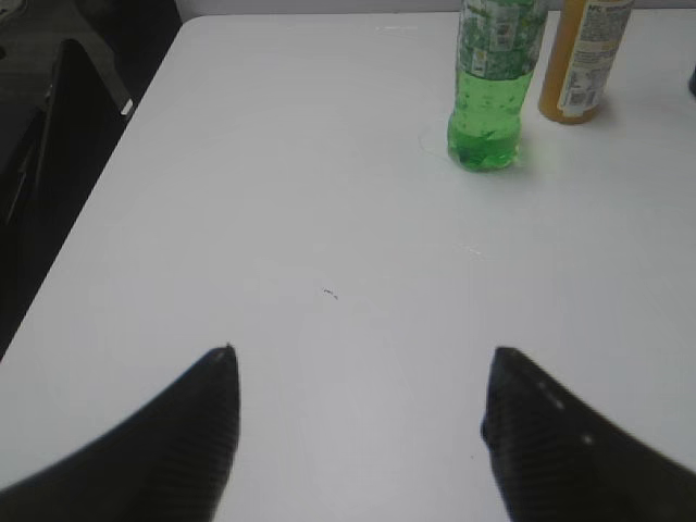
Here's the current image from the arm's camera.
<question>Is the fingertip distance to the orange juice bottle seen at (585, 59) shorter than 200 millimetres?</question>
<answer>no</answer>
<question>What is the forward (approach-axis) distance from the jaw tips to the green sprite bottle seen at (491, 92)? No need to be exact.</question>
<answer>about 0.32 metres</answer>
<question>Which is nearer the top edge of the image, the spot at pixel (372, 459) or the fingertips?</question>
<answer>the fingertips</answer>
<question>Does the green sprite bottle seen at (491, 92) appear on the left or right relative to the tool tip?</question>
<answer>right</answer>
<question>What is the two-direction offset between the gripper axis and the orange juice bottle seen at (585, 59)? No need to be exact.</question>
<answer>right: 0.19 metres, then up: 0.06 metres</answer>
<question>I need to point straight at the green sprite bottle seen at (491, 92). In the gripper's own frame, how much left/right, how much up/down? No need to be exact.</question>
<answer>right: 0.10 metres, then up: 0.04 metres</answer>
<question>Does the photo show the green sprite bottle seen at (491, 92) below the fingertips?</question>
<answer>no</answer>
